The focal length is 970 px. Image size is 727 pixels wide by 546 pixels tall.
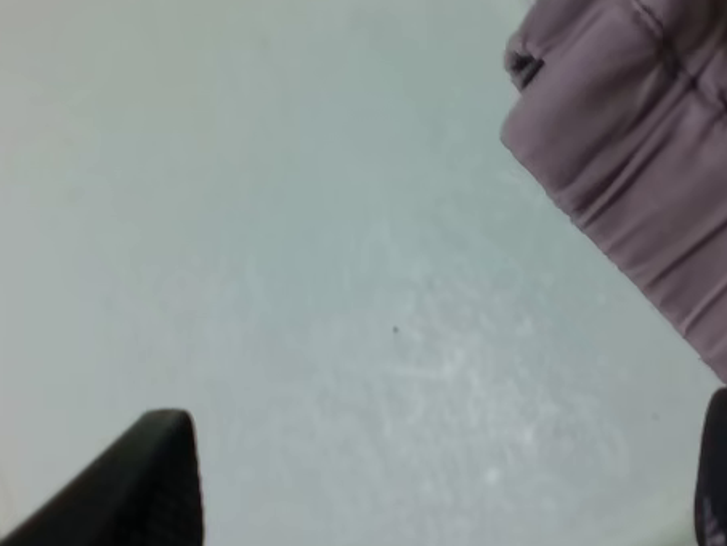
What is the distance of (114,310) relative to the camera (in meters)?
0.33

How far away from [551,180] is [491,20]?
0.08 m

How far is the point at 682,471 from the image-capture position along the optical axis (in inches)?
9.41

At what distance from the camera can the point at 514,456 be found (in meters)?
0.26

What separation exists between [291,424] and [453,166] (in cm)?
9.0

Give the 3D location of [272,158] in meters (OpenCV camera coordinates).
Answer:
(-0.029, -0.036, 0.304)

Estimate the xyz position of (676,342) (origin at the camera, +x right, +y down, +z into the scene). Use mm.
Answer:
(78, 17, 242)

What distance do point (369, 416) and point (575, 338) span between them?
6.4 cm

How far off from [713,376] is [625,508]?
0.130 ft

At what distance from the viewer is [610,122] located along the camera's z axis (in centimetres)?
20.2

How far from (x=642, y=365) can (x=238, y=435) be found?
0.409 feet

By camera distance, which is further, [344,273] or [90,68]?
[90,68]

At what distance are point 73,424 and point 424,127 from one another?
0.15 metres

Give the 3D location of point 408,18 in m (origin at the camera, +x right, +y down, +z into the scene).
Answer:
(0.013, -0.075, 0.285)

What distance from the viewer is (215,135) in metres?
0.32

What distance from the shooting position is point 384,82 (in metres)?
0.29

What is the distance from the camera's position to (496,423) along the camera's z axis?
26.3 centimetres

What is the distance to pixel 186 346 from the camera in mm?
313

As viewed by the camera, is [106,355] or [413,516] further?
[106,355]

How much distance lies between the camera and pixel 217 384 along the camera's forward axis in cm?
30.7

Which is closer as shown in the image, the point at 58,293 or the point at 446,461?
the point at 446,461
